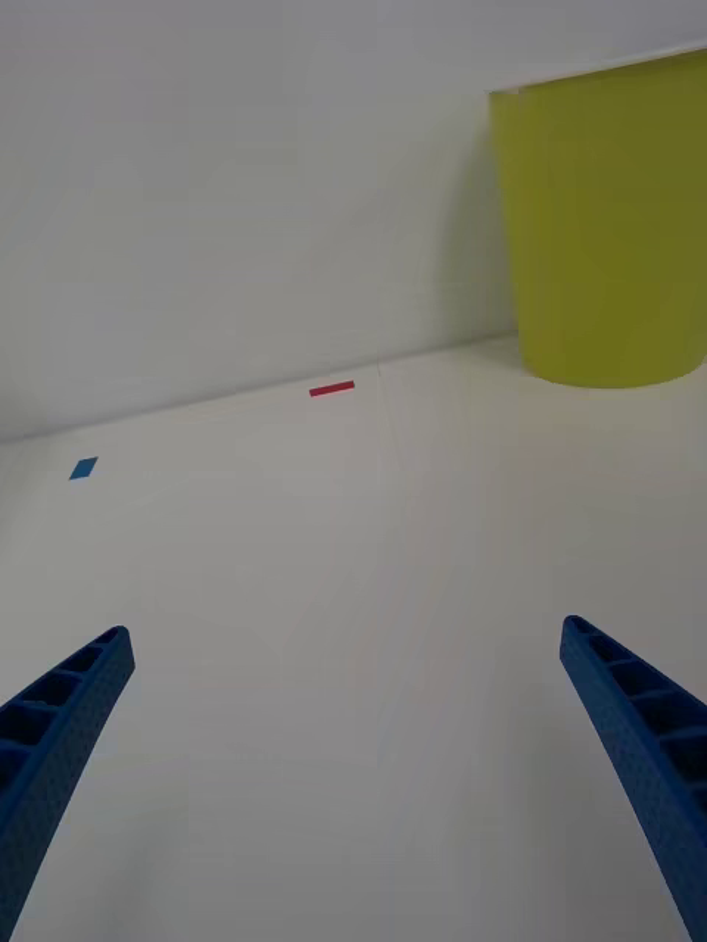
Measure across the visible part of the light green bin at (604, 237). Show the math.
Physical size ≈ 22.9 cm
Edges: (597, 72), (623, 387)
Size in pixels = √((623 − 597)² + (387 − 72)²) = 316 px
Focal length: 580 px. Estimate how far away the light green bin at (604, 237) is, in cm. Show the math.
Distance = focal length × physical size / size in pixels = 580 × 22.9 / 316 = 42.0 cm
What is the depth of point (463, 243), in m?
0.578
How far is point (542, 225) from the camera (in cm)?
43.1
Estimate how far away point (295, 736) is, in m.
0.257
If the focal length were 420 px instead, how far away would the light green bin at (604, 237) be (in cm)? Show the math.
Distance = focal length × physical size / size in pixels = 420 × 22.9 / 316 = 30.4 cm
